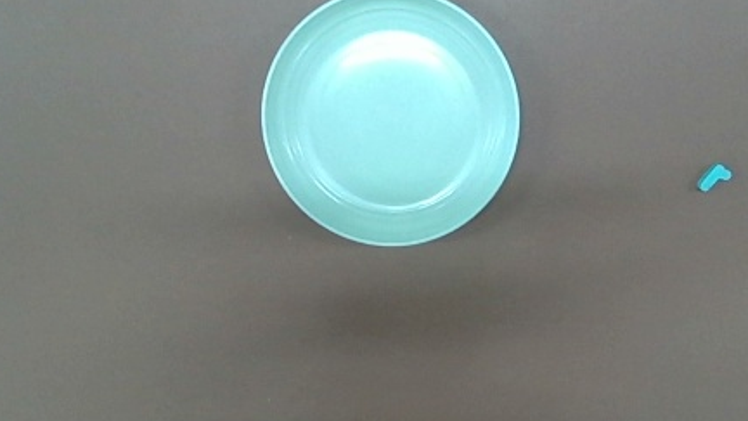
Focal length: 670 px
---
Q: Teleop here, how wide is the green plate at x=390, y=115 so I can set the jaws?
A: around 19.8 cm
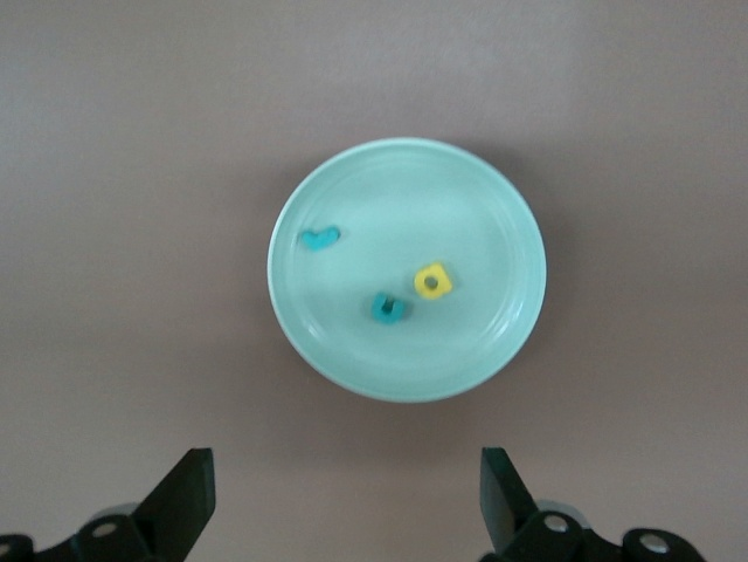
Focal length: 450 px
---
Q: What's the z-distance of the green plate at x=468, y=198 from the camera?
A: around 31.4 cm
